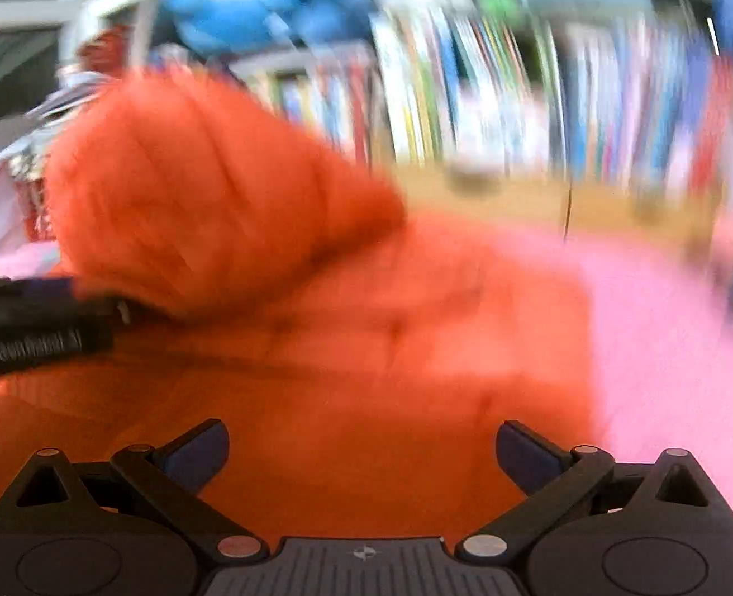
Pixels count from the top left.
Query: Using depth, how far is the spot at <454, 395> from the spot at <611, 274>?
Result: Roughly 31.4 centimeters.
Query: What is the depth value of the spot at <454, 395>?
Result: I'd say 19.3 centimeters.
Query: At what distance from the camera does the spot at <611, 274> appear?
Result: Roughly 40.0 centimeters from the viewpoint.
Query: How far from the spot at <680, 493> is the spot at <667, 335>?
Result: I get 29.4 centimeters.
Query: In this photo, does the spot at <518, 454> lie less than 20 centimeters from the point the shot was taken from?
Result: Yes.
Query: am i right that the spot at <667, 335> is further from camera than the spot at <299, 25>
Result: No.
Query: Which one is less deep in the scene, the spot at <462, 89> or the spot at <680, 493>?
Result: It's the spot at <680, 493>.
